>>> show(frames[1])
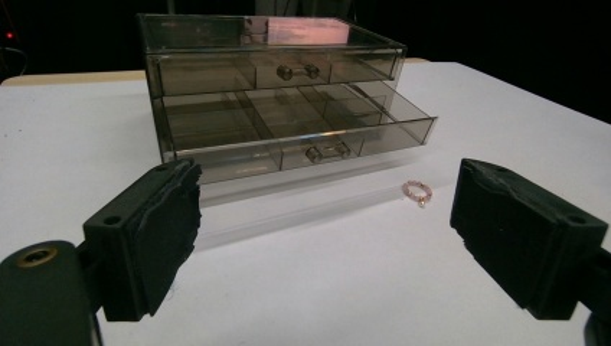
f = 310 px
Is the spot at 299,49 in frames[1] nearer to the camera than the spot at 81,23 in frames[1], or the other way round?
The spot at 299,49 in frames[1].
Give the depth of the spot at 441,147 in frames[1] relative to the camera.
14.1 inches.
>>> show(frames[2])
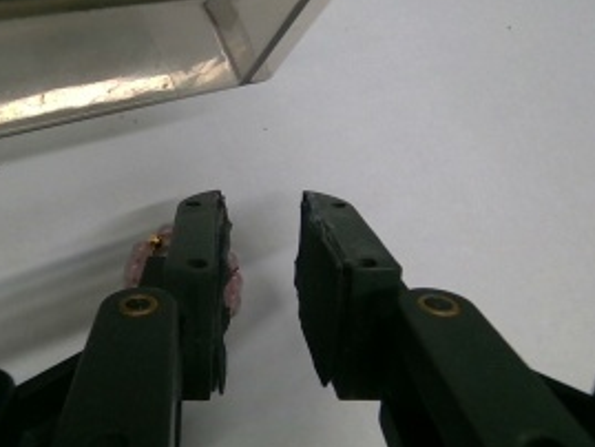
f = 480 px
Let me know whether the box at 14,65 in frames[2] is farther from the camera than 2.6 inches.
No.
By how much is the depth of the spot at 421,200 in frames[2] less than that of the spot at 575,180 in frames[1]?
7.5 inches.
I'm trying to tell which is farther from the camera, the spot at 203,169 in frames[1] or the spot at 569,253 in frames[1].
The spot at 203,169 in frames[1].
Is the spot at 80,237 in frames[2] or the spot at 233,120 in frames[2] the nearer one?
The spot at 80,237 in frames[2].
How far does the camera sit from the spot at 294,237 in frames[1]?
8.9 inches.
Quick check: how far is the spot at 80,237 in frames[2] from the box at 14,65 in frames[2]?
2.0 inches.
